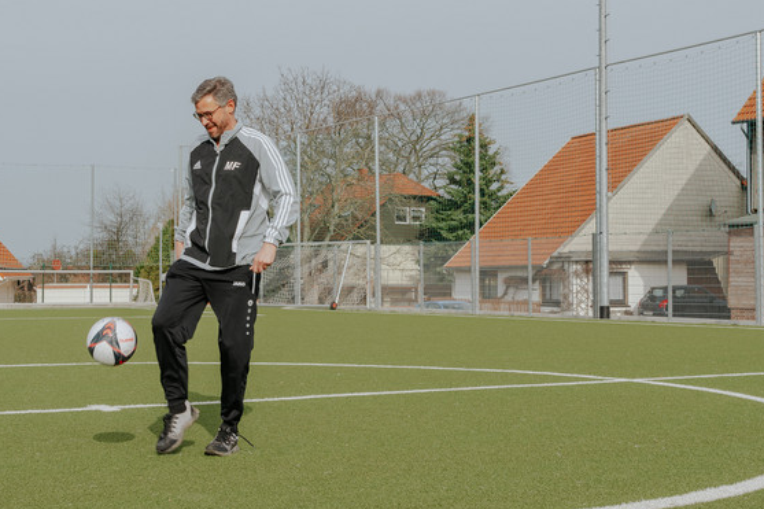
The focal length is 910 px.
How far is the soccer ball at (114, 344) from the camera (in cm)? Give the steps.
Edges: (86, 341), (137, 341)
Actual size ≈ 27.8 cm
Size in pixels = 137 - 86 = 51 px
Depth = focal length · actual size / size in pixels = 910 · 27.8 / 51 = 496.0 cm
